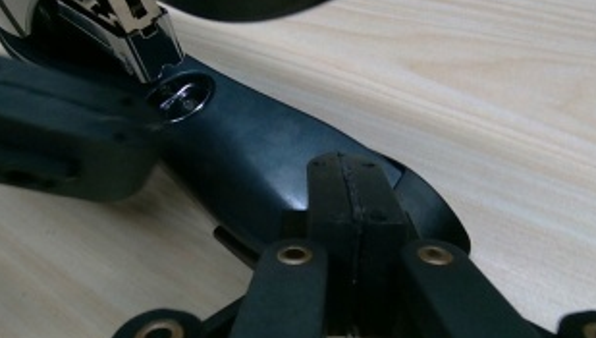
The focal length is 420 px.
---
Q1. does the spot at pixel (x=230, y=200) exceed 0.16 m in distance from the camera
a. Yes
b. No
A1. b

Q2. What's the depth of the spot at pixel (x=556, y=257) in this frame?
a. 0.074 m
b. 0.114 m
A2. b

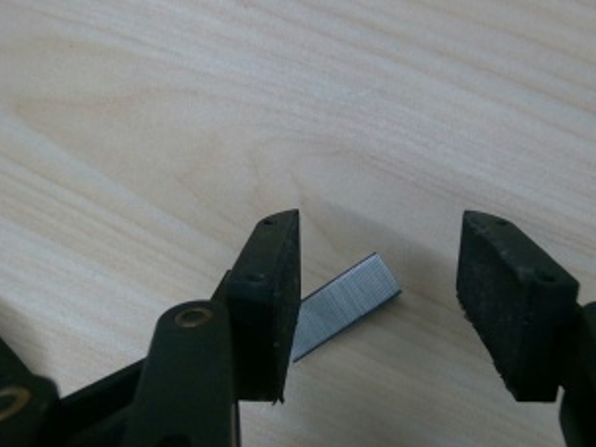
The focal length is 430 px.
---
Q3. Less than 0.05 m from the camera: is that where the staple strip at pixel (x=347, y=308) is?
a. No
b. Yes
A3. a

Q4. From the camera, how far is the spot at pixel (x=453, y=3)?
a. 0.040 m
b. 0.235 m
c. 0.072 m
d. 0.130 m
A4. d

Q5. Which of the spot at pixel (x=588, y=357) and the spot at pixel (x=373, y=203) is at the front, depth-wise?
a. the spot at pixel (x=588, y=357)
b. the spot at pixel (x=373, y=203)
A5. a

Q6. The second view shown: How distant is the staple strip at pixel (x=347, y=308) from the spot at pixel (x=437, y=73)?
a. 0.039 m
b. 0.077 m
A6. b

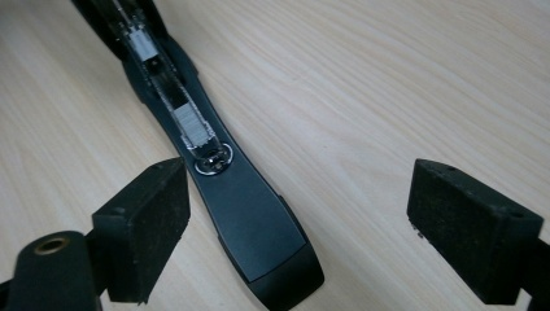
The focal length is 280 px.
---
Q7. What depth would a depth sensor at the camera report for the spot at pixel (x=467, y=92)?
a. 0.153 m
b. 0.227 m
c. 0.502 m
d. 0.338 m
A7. b

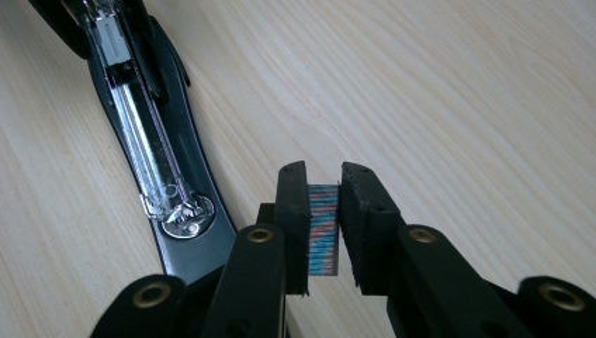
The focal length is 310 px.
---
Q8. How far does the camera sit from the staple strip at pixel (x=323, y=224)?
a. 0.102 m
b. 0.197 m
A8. a

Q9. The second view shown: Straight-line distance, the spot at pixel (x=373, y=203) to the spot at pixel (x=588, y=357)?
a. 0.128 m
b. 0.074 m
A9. b

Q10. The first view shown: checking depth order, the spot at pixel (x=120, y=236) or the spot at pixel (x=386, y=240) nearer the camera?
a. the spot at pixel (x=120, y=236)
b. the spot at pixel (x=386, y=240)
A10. b

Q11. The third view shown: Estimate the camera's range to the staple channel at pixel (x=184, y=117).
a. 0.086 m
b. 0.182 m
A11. b

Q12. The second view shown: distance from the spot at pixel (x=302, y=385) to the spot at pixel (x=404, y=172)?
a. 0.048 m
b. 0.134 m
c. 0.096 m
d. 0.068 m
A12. d

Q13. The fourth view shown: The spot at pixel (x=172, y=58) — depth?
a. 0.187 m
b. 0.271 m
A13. a

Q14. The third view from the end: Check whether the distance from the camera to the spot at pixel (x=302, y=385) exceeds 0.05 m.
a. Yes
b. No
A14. a

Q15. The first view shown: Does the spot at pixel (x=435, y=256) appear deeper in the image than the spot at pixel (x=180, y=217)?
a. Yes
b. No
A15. b

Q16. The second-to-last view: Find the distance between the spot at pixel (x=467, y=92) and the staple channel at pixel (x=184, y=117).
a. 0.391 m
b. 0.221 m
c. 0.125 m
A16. b

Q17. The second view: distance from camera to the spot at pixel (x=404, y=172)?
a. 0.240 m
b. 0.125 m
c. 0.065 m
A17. b

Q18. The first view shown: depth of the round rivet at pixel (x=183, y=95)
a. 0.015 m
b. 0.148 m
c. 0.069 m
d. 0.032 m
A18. b

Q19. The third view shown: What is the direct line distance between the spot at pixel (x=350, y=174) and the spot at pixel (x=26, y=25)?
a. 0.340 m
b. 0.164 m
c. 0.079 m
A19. a

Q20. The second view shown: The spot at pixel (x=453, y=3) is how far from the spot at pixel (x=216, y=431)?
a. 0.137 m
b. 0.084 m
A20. a

